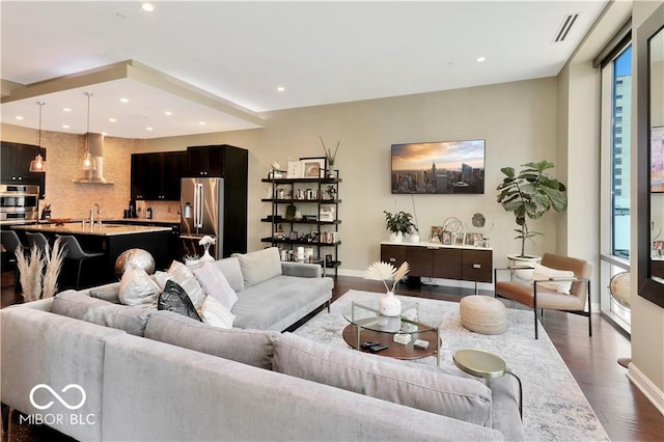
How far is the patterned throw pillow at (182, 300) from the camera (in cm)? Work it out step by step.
Endpoints: (156, 306), (202, 318)
Real span ~ 30.7 cm
Apparent span = sqrt((202 - 156)**2 + (318 - 306)**2) = 48 px
Focal length ~ 320 px
Distance = focal length * real span / apparent span = 320 * 30.7 / 48 = 204.7 cm
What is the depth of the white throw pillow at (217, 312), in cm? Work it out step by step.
Endpoints: (201, 307), (233, 323)
Real span ~ 25.8 cm
Apparent span = sqrt((233 - 201)**2 + (323 - 307)**2) = 36 px
Distance = focal length * real span / apparent span = 320 * 25.8 / 36 = 229.3 cm
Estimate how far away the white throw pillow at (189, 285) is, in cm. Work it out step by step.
Endpoints: (170, 265), (203, 302)
Real span ~ 38.4 cm
Apparent span = sqrt((203 - 170)**2 + (302 - 265)**2) = 50 px
Distance = focal length * real span / apparent span = 320 * 38.4 / 50 = 245.8 cm
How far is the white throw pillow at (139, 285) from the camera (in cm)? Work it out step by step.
Endpoints: (118, 290), (161, 290)
Real span ~ 29.7 cm
Apparent span = 161 - 118 = 43 px
Distance = focal length * real span / apparent span = 320 * 29.7 / 43 = 221.0 cm
